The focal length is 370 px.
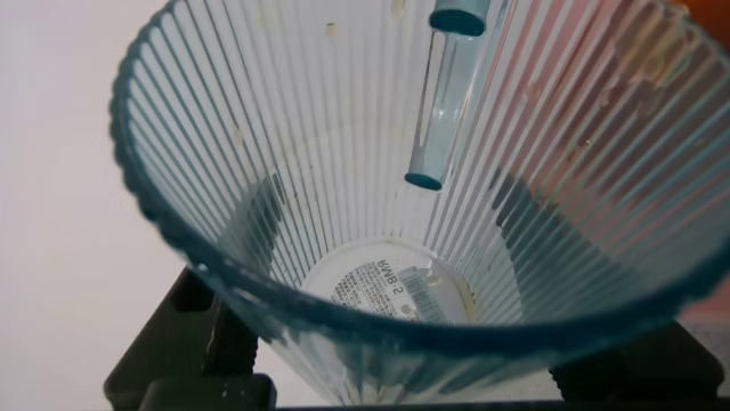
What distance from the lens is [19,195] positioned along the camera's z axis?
31.0 centimetres

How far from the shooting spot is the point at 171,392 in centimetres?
6.0

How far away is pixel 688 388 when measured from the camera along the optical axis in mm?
64

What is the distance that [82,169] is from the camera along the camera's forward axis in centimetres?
31.1
